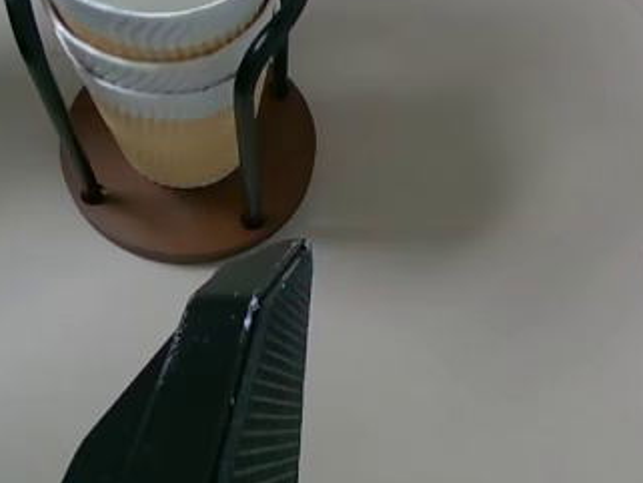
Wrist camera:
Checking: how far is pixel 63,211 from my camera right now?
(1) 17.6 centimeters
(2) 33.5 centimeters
2
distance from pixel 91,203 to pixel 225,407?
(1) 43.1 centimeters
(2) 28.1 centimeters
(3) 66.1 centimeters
2
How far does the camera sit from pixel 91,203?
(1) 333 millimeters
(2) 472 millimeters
1
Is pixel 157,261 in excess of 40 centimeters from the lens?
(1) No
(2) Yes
1
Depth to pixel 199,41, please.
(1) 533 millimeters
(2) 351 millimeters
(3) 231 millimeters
3
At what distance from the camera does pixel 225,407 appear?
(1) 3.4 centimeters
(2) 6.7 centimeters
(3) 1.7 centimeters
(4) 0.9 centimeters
2
